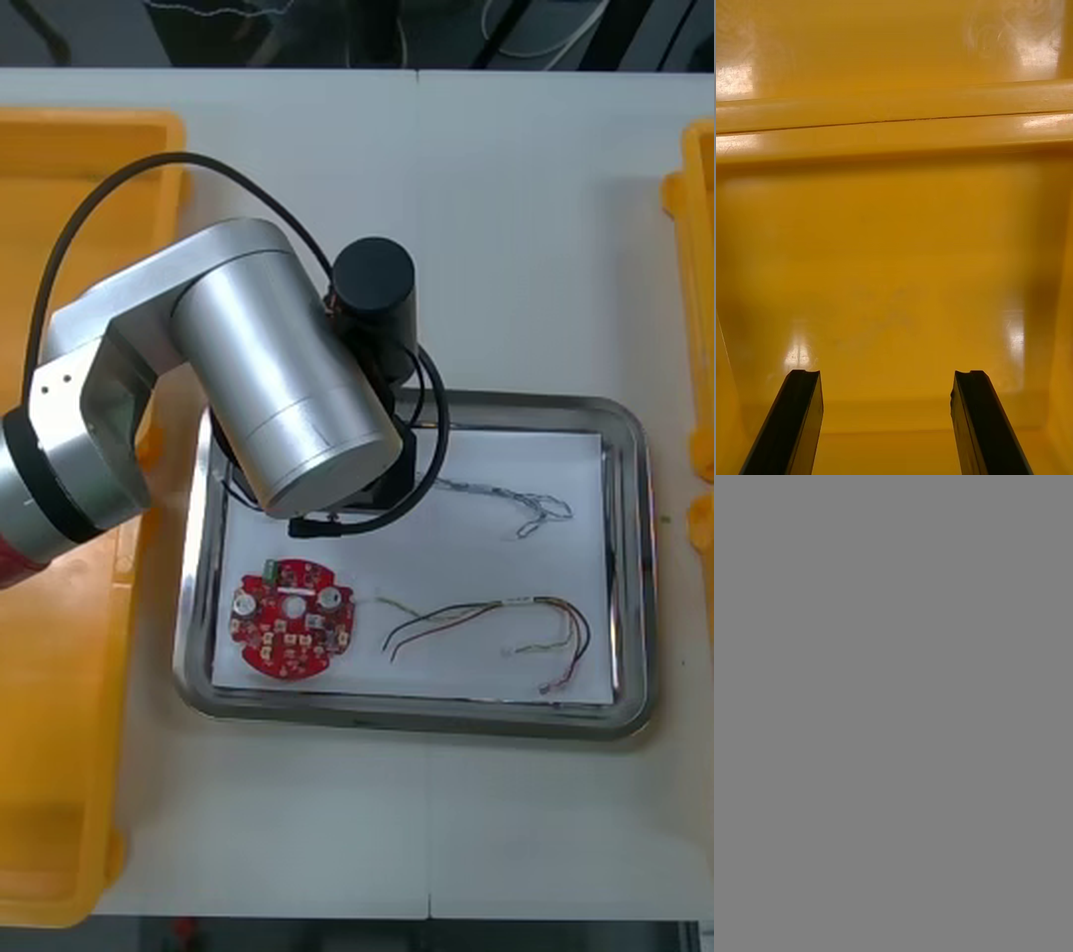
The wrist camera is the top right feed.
the bare bin floor @ (895, 282) camera range: 24.8 centimetres
camera distance difference pixel (953, 12) vs pixel (815, 99): 4.3 centimetres
camera depth of pixel (741, 319): 25.9 centimetres
pixel (830, 297) depth: 25.2 centimetres
pixel (796, 28)/pixel (1019, 307) closer to camera: pixel (796, 28)
pixel (754, 23) camera depth: 19.5 centimetres
spatial distance the bare bin floor @ (895, 282) to pixel (830, 297): 5.7 centimetres
